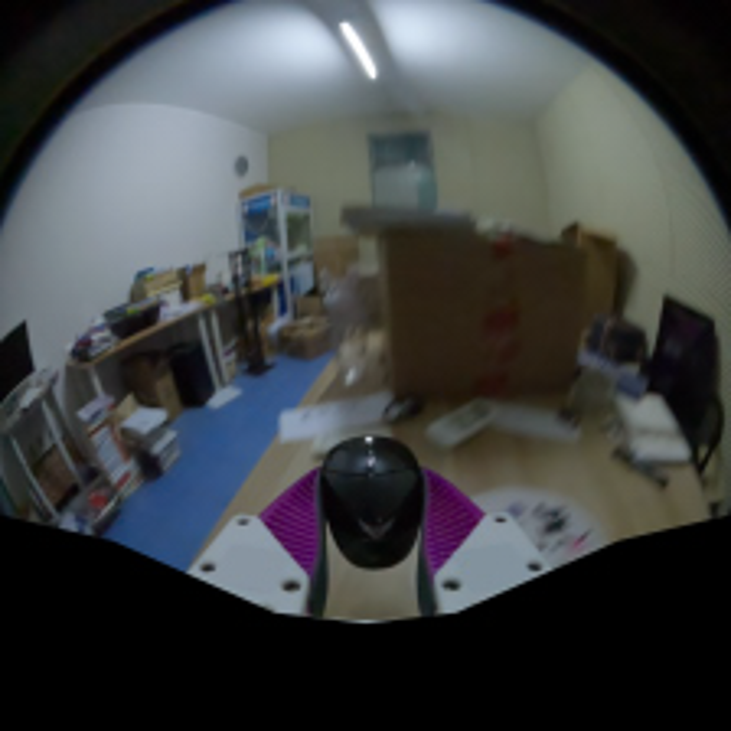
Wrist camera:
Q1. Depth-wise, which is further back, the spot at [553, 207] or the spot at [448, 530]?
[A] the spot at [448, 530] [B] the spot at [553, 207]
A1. B

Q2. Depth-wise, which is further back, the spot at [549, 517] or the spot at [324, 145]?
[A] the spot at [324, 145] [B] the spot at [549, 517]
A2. A

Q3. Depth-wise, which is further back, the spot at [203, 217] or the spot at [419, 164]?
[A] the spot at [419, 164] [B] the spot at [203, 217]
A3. A

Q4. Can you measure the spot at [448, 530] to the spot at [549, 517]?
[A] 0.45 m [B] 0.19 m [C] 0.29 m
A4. C

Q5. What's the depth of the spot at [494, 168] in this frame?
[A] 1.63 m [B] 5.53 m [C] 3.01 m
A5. C

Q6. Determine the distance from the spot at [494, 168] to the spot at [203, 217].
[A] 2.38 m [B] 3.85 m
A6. B

